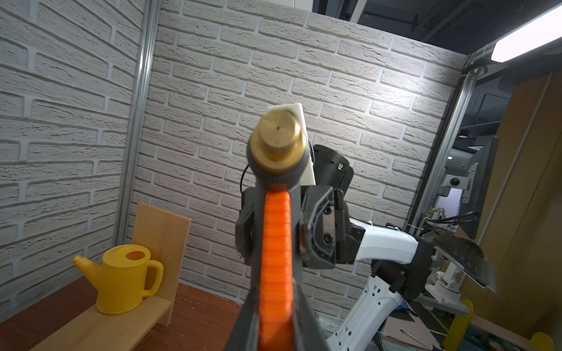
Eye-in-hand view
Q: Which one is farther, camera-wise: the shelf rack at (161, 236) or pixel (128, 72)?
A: My answer is pixel (128, 72).
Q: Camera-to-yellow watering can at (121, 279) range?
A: The yellow watering can at (121, 279) sits about 45 cm away.
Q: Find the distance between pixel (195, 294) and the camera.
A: That's 68 cm.
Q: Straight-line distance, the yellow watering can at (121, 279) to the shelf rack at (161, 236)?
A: Straight line: 11 cm.
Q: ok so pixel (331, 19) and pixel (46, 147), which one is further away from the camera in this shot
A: Pixel (331, 19), by depth.
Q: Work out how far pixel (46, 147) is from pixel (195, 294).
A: They're about 57 cm apart.
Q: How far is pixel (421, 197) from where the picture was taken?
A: Roughly 64 cm from the viewpoint.
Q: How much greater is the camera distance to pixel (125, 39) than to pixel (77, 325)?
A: Close to 19 cm.
